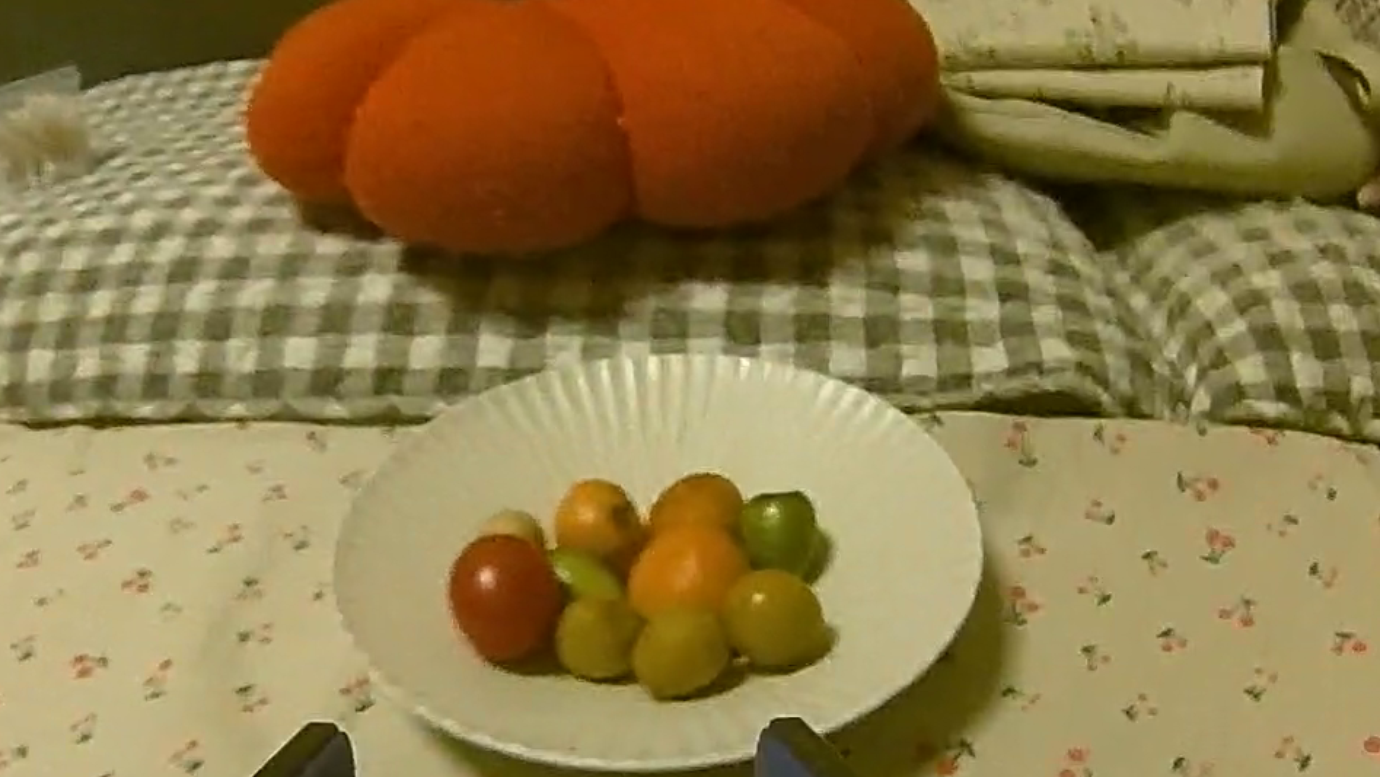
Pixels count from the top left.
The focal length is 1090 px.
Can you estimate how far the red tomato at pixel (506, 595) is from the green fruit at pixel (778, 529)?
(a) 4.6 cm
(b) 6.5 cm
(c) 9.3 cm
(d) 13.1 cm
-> c
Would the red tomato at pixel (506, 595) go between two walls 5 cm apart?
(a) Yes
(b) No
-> a
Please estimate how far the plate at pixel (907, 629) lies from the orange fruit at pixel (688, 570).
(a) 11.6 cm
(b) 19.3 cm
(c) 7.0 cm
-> c
